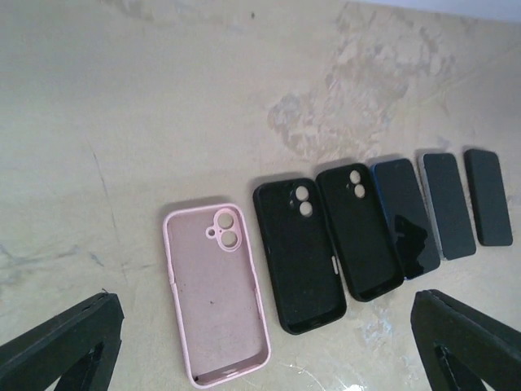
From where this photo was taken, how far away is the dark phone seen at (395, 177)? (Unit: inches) Maybe 15.7 inches.
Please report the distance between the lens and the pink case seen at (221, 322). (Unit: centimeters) 28.7 centimeters.
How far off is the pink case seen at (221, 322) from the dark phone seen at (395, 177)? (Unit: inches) Around 10.7 inches, point to point.
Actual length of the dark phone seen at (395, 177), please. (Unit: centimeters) Roughly 14.4 centimeters.
